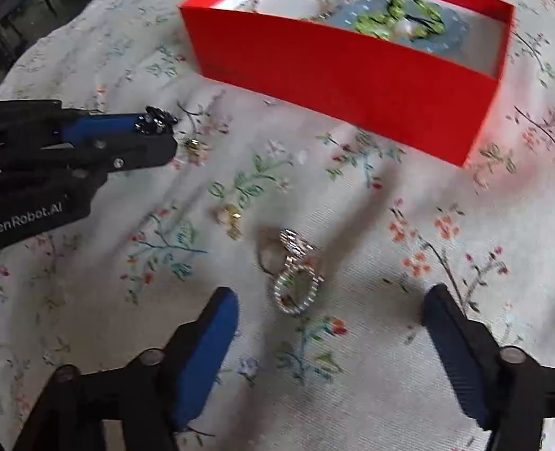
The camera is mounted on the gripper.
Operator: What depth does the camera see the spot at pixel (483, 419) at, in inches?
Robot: ~2.2 inches
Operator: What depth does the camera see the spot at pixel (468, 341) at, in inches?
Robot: ~2.9 inches
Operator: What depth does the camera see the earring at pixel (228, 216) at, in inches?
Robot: ~6.1 inches
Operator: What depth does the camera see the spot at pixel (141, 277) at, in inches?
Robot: ~5.8 inches
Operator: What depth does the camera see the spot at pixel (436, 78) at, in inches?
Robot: ~4.3 inches
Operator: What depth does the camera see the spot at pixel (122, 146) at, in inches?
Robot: ~5.6 inches
